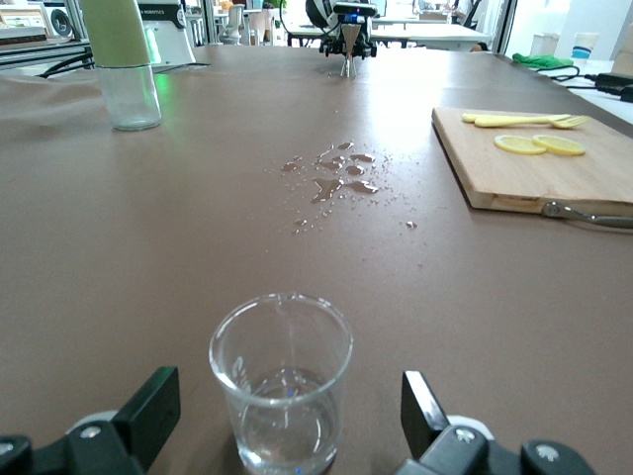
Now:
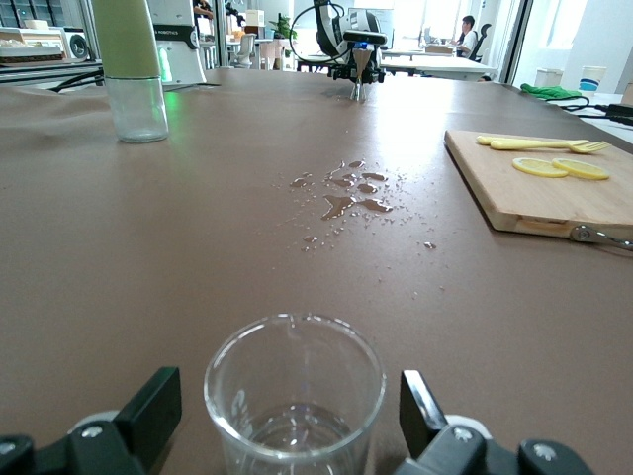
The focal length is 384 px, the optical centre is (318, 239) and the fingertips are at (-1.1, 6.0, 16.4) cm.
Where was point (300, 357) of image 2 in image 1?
[287, 329]
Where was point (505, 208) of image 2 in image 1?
[482, 187]
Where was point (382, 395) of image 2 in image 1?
[350, 351]
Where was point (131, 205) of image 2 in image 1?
[130, 195]
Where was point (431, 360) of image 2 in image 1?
[406, 330]
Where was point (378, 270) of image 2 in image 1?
[362, 250]
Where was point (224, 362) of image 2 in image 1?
[224, 335]
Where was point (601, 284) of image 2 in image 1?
[566, 256]
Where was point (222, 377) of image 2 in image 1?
[223, 347]
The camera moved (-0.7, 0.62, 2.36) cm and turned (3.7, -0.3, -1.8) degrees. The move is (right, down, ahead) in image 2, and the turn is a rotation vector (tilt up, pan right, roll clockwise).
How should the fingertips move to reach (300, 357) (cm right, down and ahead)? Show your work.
In image 1: (287, 329)
Lens distortion: small, but the point shifts too little to triangulate reliably
Depth ≈ 18.2 cm
Right of the camera = (x - centre x) · depth / focal length = (300 - 318) · 18.2 / 384 = -0.9 cm
Down from the camera = (y - centre y) · depth / focal length = (357 - 239) · 18.2 / 384 = 5.6 cm
From the fingertips = (right, down, depth) - fingertips = (-0.9, 5.6, 18.2) - (-1.1, 6.0, 16.4) = (0.2, -0.4, 1.8) cm
If I closed now, would that point be between the fingertips? no
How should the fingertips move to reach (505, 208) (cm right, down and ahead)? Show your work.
In image 1: (482, 187)
Lens distortion: small
Corrected for the turn = (482, 187) rotated by (-3.7, 0.3, 1.8) degrees = (485, 217)
Parallax in x = 485 - 505 = -20 px
Pixels from centre = 485 - 318 = 167 px
Depth = (focal length · move right - pixels from centre · move ahead) / parallax = (384 · (-0.7) - 167 · 2.36) / (-20) = (-268.8 - 394.12) / (-20) = -662.92 / (-20) = 33.1 cm
Right of the camera = (x - centre x) · depth / focal length = (505 - 318) · 33.1 / 384 = 16.1 cm
Down from the camera = (y - centre y) · depth / focal length = (208 - 239) · 33.1 / 384 = -2.7 cm
From the fingertips = (right, down, depth) - fingertips = (16.1, -2.7, 33.1) - (-1.1, 6.0, 16.4) = (17.2, -8.7, 16.7) cm
If I closed now, would that point be between the fingertips? no
